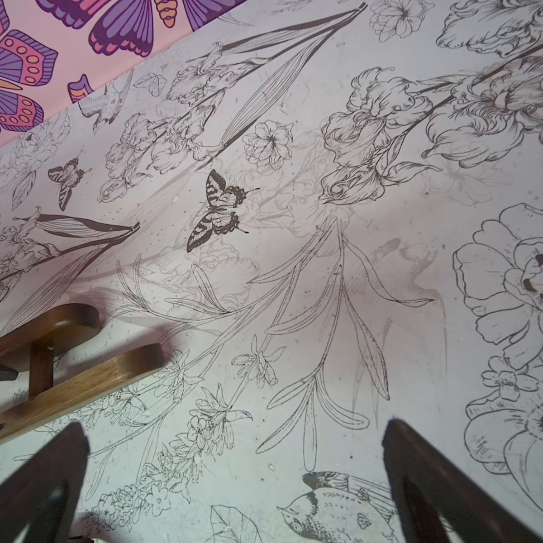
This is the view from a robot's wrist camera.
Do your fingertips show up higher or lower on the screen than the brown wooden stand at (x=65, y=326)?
lower
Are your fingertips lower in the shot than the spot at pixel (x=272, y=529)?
no
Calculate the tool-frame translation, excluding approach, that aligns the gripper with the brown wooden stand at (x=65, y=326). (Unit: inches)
left by 6.2; down by 3.4
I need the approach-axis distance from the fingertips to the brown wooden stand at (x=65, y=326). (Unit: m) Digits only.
0.167
